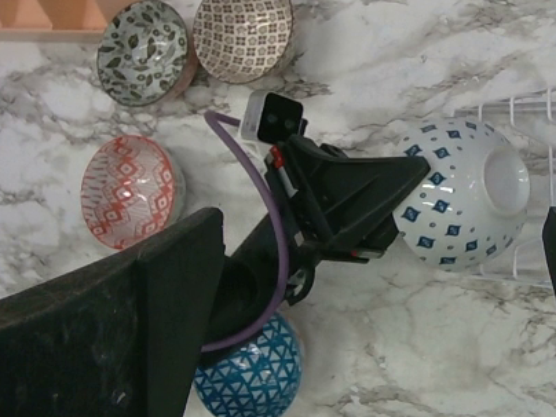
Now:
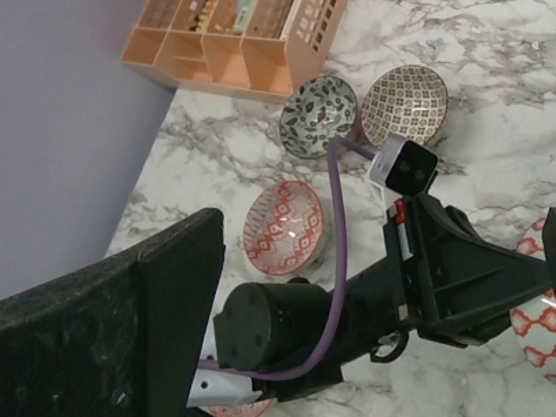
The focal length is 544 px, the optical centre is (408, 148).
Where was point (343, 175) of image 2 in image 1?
[192, 116]
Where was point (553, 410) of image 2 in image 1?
[463, 330]
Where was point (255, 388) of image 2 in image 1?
hidden
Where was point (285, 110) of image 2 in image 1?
[101, 50]
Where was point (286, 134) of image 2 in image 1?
[110, 79]
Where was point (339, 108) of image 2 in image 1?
[170, 37]
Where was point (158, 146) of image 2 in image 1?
out of view
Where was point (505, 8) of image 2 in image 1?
out of view
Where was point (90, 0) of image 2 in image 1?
out of view
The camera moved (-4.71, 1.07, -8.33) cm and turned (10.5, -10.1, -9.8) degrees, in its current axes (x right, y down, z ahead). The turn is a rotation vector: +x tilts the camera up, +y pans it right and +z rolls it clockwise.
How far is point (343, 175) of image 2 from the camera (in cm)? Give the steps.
Match in image 1: (192, 116)
Lens distortion: small
Corrected for the turn = (192, 116) rotated by (-10.5, 10.1, 9.8) degrees = (296, 188)
Parallax in x = 296 − 343 = -47 px
Pixels from centre = 296 − 408 = -112 px
Depth = (focal length × move right − pixels from centre × move ahead) ÷ parallax = (544 × (-4.71) − (-112) × (-8.33)) ÷ (-47) = (-2562.24 − 932.96) ÷ (-47) = -3495.2 ÷ (-47) = 74.4 cm
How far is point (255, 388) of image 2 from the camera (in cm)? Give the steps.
Match in image 1: hidden, so can't triangulate
Depth by eye ≈ 40.9 cm
